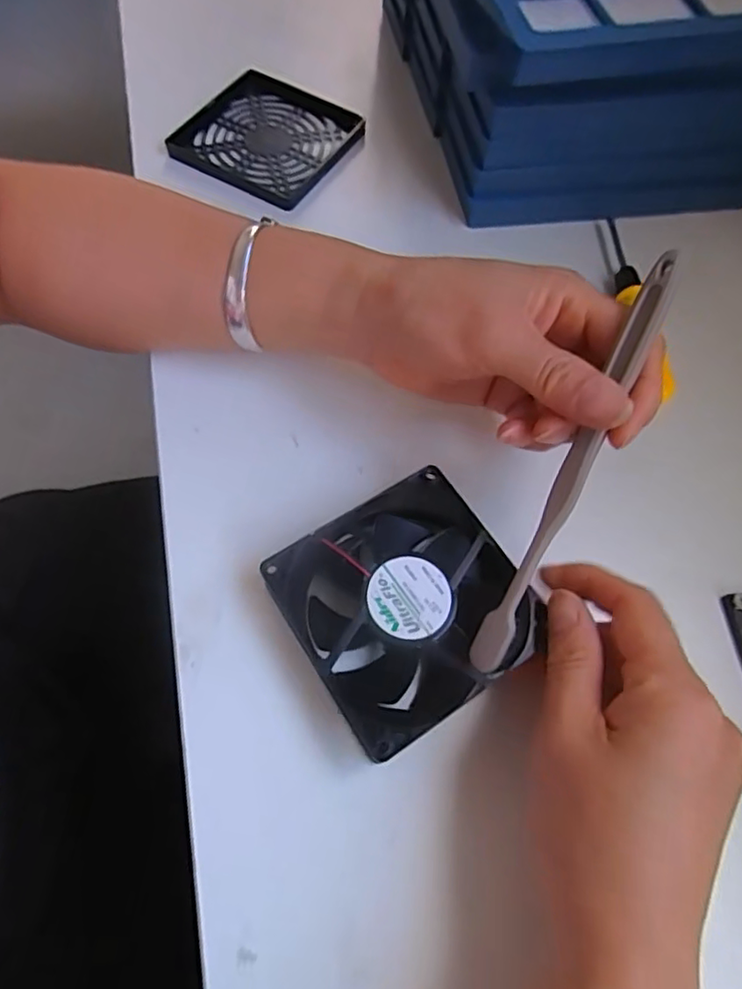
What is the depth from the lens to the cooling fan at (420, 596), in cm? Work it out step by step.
Edges: (342, 514), (459, 709)
Real span parallel to the image plane ≈ 9.7 cm
Span in the image = √((459 - 342)² + (709 - 514)²) = 227 px
Focal length ≈ 600 px
Distance = focal length · real span / span in the image = 600 · 9.7 / 227 = 25.6 cm
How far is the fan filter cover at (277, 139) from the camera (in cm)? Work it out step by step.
Edges: (165, 144), (364, 120)
Real span parallel to the image plane ≈ 13.4 cm
Span in the image = √((364 - 165)² + (144 - 120)²) = 200 px
Distance = focal length · real span / span in the image = 600 · 13.4 / 200 = 40.2 cm
